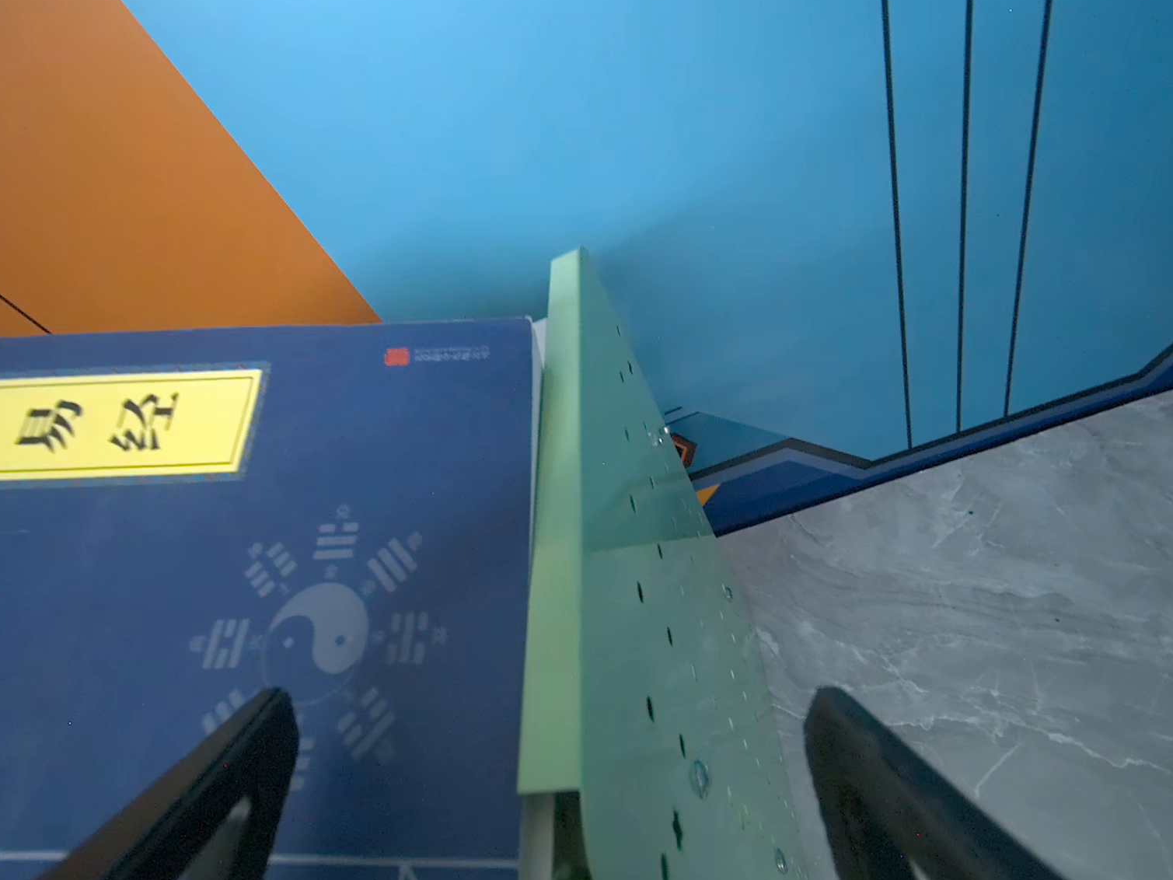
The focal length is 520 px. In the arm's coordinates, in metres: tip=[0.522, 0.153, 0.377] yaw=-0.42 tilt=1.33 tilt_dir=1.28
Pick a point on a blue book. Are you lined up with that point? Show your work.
Blue book: at (169, 522)
Going straight down, the gripper lands at: (551, 723)
Gap right in the picture ~ -0.096 m
Gap up in the picture ~ 0.050 m
Picture right, in the arm's axes = (cos(yaw), sin(yaw)) = (cos(-0.42), sin(-0.42)) = (0.913, -0.408)
Picture up, in the arm's axes = (-sin(yaw), cos(yaw)) = (0.408, 0.913)
Move = gap right * picture right + gap up * picture up = -0.096 * (0.913, -0.408) + 0.050 * (0.408, 0.913) = (-0.067, 0.085) m
Target = tip + move = (0.522, 0.153) + (-0.067, 0.085) = (0.455, 0.238) m
Distance to move = sqrt((-0.067)**2 + 0.085**2) = 0.108 m
Lined up (within 0.02 m)? 0.108 >= 0.02, so no
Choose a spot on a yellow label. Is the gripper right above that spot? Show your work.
Yellow label: at (169, 421)
Going straight down, the gripper lands at: (551, 723)
Gap right in the picture ~ -0.102 m
Gap up in the picture ~ 0.079 m
Picture right, in the arm's axes = (cos(yaw), sin(yaw)) = (cos(-0.42), sin(-0.42)) = (0.913, -0.408)
Picture up, in the arm's axes = (-sin(yaw), cos(yaw)) = (0.408, 0.913)
Move = gap right * picture right + gap up * picture up = -0.102 * (0.913, -0.408) + 0.079 * (0.408, 0.913) = (-0.061, 0.114) m
Target = tip + move = (0.522, 0.153) + (-0.061, 0.114) = (0.461, 0.267) m
Distance to move = sqrt((-0.061)**2 + 0.114**2) = 0.129 m
Lined up (within 0.02 m)? 0.129 >= 0.02, so no
